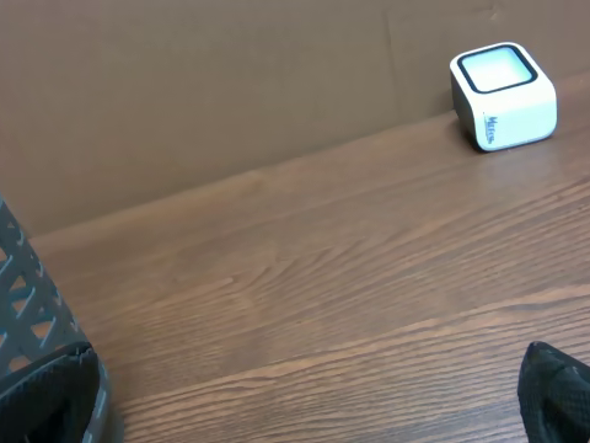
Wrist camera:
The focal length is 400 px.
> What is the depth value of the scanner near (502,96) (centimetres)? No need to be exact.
The scanner near (502,96) sits about 44 cm away.
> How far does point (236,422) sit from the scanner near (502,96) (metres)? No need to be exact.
About 0.42 m apart.
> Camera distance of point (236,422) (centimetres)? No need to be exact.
27 cm.
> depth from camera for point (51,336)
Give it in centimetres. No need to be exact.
Around 24 cm.
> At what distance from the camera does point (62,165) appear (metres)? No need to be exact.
0.63 m from the camera.
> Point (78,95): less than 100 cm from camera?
Yes
